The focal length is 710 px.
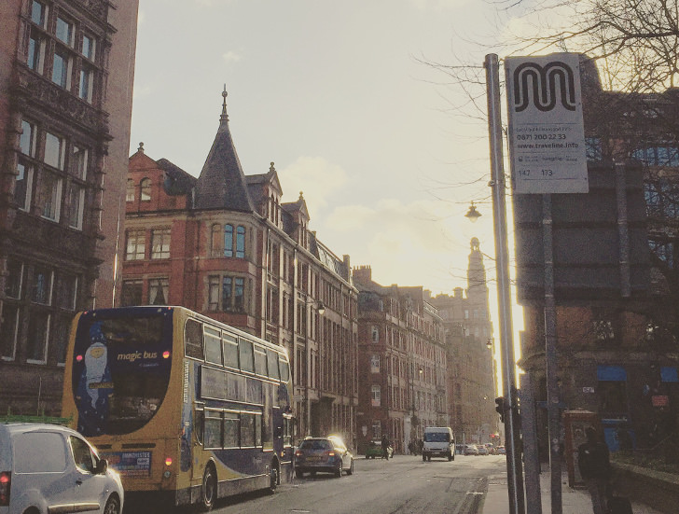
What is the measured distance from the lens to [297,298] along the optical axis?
5612 cm

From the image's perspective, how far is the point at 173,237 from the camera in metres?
45.4

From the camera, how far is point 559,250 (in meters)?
5.75

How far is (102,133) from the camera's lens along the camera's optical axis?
2531 cm

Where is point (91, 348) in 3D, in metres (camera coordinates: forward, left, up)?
(14.97, 5.22, -1.93)

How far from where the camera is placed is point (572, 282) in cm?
568

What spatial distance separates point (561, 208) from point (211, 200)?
136 feet

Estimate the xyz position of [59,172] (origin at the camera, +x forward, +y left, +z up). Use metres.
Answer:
(23.50, 9.28, 2.81)

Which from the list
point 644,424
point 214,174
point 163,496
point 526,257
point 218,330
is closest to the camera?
point 526,257

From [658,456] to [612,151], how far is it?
40.1ft

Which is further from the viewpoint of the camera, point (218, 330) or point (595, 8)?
point (218, 330)

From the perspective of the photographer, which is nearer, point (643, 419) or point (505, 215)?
point (505, 215)

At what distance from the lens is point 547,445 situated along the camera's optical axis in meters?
35.7

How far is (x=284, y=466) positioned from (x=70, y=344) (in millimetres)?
10015

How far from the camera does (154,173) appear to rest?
46406 mm

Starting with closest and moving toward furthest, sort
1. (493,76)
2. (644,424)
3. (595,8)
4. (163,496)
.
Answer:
(493,76)
(595,8)
(163,496)
(644,424)

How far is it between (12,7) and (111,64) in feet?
17.1

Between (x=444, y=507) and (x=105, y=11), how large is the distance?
69.6 feet

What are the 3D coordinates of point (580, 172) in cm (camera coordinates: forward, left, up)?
(545, -185, 65)

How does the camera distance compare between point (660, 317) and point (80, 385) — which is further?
point (660, 317)

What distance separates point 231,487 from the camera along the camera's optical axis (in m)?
17.5

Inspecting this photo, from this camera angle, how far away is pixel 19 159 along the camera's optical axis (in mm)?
21953

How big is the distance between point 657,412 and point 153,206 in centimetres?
3192
